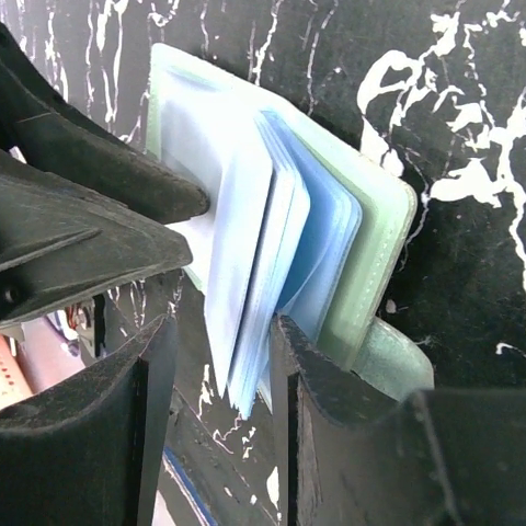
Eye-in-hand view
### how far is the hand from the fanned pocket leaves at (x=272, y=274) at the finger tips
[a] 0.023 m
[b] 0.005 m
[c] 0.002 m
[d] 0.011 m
[a] 0.023 m

